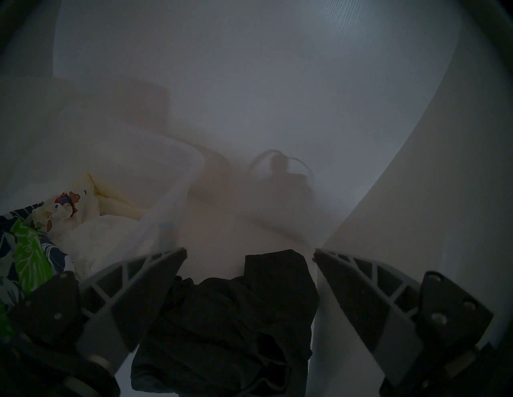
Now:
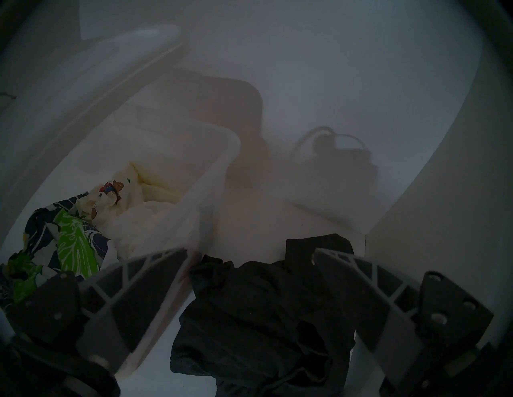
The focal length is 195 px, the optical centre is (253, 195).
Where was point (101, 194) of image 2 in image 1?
[57, 205]
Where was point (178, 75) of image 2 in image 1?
[144, 87]
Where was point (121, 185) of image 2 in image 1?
[78, 197]
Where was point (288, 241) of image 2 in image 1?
[247, 257]
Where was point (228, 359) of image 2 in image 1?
[190, 375]
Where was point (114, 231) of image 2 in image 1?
[70, 246]
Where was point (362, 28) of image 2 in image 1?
[322, 64]
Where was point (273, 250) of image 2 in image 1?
[232, 266]
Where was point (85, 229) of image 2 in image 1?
[41, 242]
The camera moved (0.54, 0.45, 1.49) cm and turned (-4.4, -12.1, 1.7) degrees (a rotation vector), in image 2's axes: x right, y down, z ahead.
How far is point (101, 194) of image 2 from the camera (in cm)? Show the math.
Match in image 1: (57, 205)
Lens distortion: too large to triangulate
Depth by eye ≈ 29.9 cm
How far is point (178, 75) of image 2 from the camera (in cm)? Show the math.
Match in image 1: (144, 87)
Lens distortion: too large to triangulate
Depth by eye ≈ 41.1 cm
